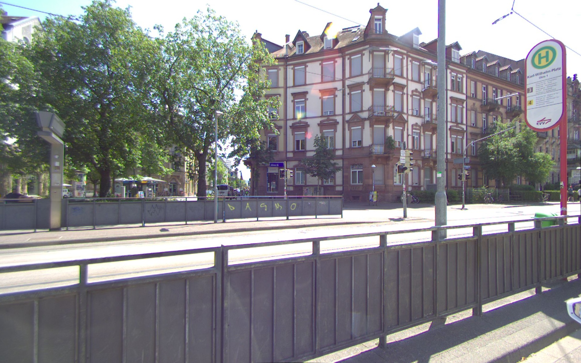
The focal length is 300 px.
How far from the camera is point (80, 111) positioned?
16.6 metres

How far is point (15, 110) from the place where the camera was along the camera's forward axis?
14.9 meters

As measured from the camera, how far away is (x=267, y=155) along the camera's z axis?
30.5 m

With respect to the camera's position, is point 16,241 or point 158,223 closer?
point 16,241

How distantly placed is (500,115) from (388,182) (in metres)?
24.2

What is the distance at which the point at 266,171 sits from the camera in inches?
1372

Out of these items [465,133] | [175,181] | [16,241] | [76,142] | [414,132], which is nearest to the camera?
[16,241]

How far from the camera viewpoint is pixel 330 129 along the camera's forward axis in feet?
107

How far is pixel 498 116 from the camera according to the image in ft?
136

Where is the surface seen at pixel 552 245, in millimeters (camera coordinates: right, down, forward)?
(3673, 835, 4219)

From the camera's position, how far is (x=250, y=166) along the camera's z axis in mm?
35945

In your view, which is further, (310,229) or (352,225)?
(352,225)

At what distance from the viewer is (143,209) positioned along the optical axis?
10340mm

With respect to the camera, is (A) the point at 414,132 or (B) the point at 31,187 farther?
(B) the point at 31,187

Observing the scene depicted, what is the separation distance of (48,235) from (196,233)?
373 cm

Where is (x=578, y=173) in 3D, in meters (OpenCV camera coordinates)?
(41.84, -1.40, 43.62)

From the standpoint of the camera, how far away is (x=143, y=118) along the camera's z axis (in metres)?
16.9

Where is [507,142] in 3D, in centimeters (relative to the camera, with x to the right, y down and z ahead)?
(2371, -442, 3295)

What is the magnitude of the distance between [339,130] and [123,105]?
21.6 m

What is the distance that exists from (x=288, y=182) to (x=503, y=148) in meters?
23.6

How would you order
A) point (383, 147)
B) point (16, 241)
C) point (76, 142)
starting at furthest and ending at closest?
point (383, 147) → point (76, 142) → point (16, 241)

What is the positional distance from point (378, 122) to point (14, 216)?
92.6ft

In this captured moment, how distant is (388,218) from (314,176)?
19926 millimetres
